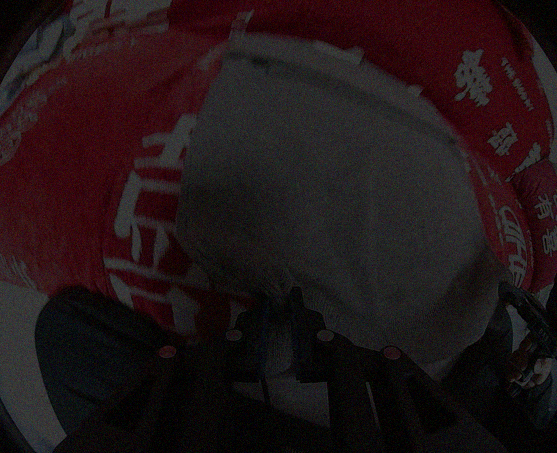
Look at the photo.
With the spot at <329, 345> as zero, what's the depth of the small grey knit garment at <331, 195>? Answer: Roughly 13.2 centimetres farther from the camera.
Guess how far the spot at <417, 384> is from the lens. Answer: The depth is 4.3 centimetres.
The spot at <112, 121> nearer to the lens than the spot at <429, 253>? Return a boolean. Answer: True
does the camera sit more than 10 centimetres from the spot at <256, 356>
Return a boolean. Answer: False
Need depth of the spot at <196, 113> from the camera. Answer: It's roughly 16.6 centimetres from the lens.
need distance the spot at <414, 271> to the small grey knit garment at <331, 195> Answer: Approximately 13.8 centimetres.
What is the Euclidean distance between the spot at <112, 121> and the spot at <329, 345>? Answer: The distance is about 26.3 centimetres.
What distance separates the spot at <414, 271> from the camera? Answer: Its depth is about 21.5 centimetres.
